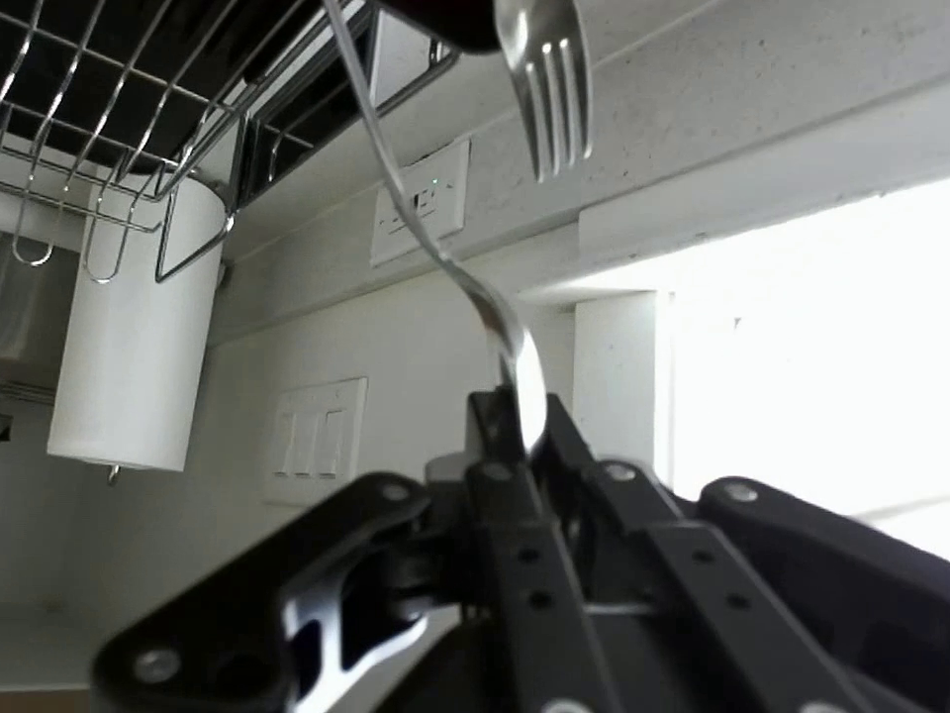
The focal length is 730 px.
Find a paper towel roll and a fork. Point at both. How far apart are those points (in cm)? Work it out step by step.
Paper towel roll: pixel (140, 320), depth ≈ 66.8 cm
Fork: pixel (557, 132), depth ≈ 17.9 cm
Offset in the image plane ≈ 26.6 cm
Depth offset = 66.8 - 17.9 = 48.9 cm
Total distance = √(offset in the image plane² + depth offset²) = √(26.6² + 48.9²) = 55.7 cm
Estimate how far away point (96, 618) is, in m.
1.154
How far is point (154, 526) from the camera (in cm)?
103.5
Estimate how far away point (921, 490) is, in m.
0.367
